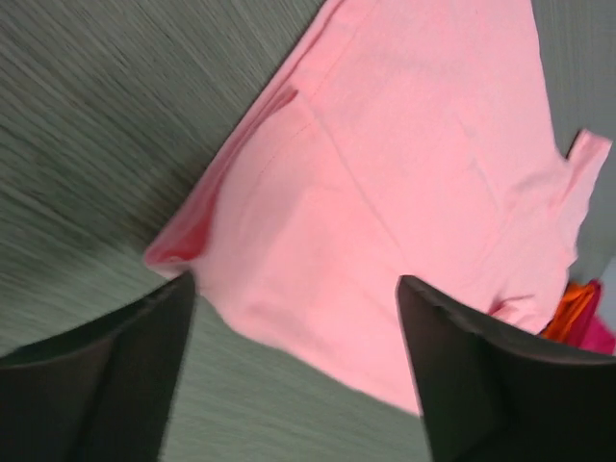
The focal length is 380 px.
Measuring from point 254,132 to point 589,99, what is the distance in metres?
0.470

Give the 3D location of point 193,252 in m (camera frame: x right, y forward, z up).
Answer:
(-0.054, 0.178, -0.009)

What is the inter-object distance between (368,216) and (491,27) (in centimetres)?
17.6

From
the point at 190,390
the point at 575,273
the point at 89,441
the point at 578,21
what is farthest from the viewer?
the point at 575,273

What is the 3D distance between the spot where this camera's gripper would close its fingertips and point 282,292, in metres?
0.075

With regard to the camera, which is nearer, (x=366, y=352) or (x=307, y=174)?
(x=307, y=174)

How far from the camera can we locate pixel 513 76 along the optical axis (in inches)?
12.68

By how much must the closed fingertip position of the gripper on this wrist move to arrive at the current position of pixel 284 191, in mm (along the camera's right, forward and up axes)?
(-10, 53, 41)

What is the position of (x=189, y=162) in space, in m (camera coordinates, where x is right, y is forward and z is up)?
(-0.053, 0.166, 0.031)

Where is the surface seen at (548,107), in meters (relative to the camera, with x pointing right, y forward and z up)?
(0.245, 0.383, 0.129)

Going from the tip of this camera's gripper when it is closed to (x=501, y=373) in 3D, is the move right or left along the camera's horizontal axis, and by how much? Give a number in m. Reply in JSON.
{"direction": "right", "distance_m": 0.042}

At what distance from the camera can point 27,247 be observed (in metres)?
0.137

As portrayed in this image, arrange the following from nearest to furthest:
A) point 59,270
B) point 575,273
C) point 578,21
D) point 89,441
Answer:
1. point 89,441
2. point 59,270
3. point 578,21
4. point 575,273

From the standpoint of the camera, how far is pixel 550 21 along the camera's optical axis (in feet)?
1.098

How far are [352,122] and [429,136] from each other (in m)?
0.080

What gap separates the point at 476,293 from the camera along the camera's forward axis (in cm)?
40.3

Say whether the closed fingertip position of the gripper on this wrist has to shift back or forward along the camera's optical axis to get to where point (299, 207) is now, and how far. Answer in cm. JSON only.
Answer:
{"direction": "forward", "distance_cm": 6.2}

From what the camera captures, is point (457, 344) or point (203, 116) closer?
point (457, 344)

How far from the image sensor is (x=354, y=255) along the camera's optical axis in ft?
0.835

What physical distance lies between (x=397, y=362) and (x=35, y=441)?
314mm

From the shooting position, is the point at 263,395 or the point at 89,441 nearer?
the point at 89,441

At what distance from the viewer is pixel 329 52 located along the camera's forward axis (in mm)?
194

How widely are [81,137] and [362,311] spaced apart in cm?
21.0

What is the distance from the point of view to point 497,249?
40.4 centimetres

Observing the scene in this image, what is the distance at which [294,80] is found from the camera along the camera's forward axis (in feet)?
0.610

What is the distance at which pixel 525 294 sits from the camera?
0.512 metres

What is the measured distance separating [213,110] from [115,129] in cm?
4.2
